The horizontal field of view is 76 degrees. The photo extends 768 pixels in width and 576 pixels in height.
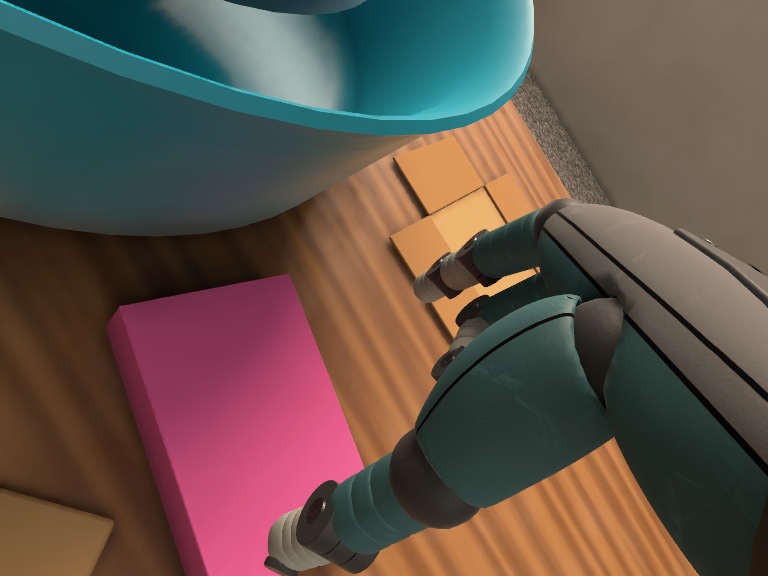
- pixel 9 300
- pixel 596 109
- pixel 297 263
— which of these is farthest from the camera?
pixel 596 109

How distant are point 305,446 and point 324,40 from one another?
30.8cm

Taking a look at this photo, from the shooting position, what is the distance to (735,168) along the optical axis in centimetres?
241.3

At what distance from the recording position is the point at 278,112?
0.127 metres

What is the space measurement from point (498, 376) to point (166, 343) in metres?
0.173

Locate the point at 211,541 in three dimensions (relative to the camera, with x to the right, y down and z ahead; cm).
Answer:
(-6.7, 9.9, 19.2)

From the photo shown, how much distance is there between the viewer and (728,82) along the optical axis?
2.301 metres

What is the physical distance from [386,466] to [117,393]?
16.9cm

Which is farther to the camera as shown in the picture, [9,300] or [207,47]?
[207,47]

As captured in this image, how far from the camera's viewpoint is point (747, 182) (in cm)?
240.6

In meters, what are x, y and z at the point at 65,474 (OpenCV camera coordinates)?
(-0.126, 0.074, 0.194)

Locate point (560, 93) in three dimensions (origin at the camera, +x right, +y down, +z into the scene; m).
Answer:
(0.989, -1.089, 2.751)

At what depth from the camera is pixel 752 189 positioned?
2.405 metres

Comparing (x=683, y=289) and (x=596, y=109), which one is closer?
(x=683, y=289)

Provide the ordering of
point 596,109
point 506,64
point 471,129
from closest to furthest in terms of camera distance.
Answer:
1. point 506,64
2. point 471,129
3. point 596,109

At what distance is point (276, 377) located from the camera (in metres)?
0.235

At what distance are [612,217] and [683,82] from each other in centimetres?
288.5

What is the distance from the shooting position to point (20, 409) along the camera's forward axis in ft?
0.633

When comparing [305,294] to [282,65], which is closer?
[305,294]

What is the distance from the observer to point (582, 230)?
94 mm

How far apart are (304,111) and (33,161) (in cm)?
9.0

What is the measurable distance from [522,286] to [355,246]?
0.693 feet

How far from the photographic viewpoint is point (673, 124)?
249.3 cm
